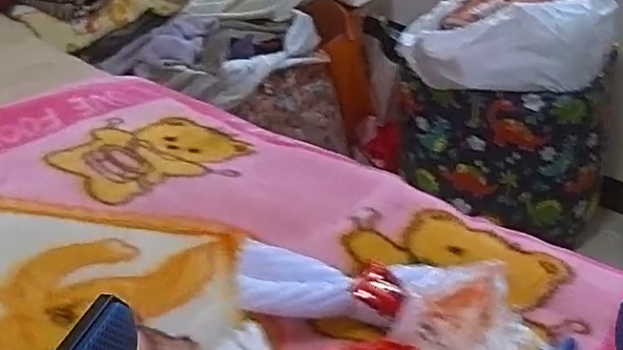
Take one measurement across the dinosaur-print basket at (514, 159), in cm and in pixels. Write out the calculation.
Real size ≈ 50.7 cm
Opposite edges: (402, 146), (605, 148)
Size in the image = √((605 - 402)² + (148 - 146)²) = 203 px
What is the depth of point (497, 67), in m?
1.21
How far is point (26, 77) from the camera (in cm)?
88.3
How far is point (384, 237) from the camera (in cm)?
49.1
